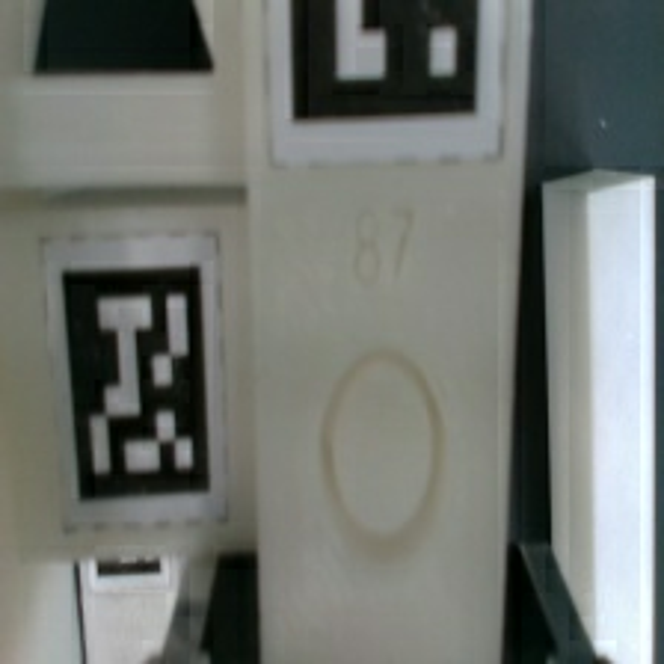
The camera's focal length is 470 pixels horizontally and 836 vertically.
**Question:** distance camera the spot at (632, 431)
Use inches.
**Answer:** 5.8

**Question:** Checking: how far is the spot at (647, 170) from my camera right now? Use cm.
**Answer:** 16.9

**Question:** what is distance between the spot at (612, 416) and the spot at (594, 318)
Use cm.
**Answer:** 1.9

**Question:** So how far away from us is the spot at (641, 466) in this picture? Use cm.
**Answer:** 14.9

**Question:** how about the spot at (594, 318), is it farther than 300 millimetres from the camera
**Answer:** No

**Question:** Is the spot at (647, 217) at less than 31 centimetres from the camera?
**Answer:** Yes

